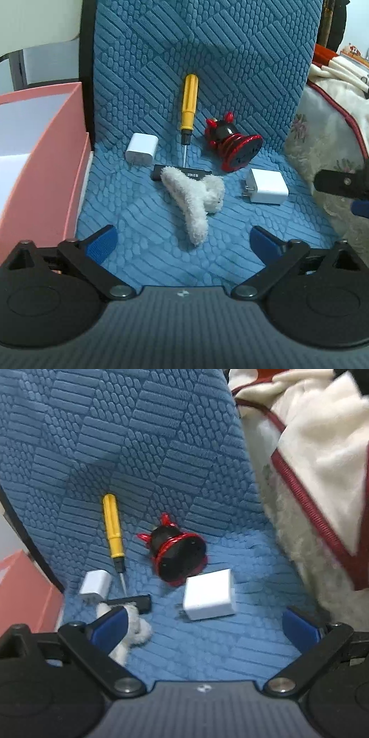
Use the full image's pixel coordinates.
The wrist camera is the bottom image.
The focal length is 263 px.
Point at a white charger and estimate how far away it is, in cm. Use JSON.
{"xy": [208, 599], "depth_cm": 28.7}
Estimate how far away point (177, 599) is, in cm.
34.6
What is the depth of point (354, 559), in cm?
15.6
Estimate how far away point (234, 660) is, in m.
0.25
